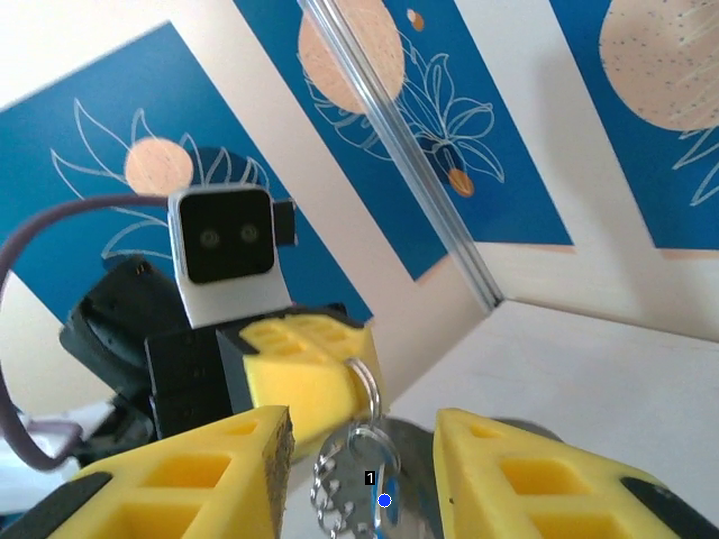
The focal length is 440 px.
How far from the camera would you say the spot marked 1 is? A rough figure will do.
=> 5 inches
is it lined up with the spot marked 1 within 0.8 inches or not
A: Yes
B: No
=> B: No
